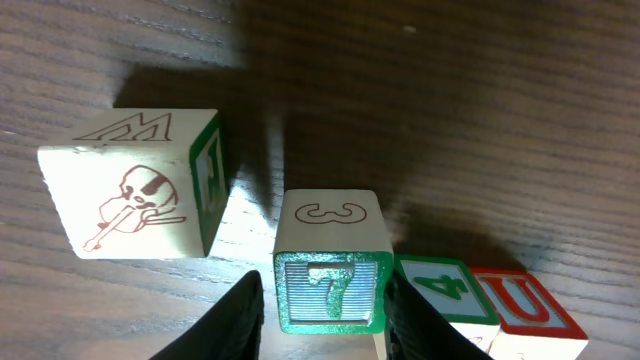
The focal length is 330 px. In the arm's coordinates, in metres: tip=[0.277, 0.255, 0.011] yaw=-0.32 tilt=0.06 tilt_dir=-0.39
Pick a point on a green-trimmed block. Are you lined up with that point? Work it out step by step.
Green-trimmed block: at (438, 275)
Going straight down, the gripper lands at: (316, 297)
Offset right in the picture ≈ 0.043 m
Offset up in the picture ≈ -0.006 m (measured parallel to the ground, though from here the point appears above the landing spot)
Picture right, in the arm's axes = (cos(yaw), sin(yaw)) = (cos(-0.32), sin(-0.32)) = (0.949, -0.315)
Picture up, in the arm's axes = (-sin(yaw), cos(yaw)) = (0.315, 0.949)
Move = offset right × picture right + offset up × picture up = 0.043 × (0.949, -0.315) + (-0.006) × (0.315, 0.949) = (0.039, -0.019) m
Goal = tip + move = (0.277, 0.255) + (0.039, -0.019) = (0.316, 0.236) m
Length of the move = √(0.039² + (-0.019)²) = 0.043 m
Lined up (within 0.02 m)? 0.043 ≥ 0.02, so no
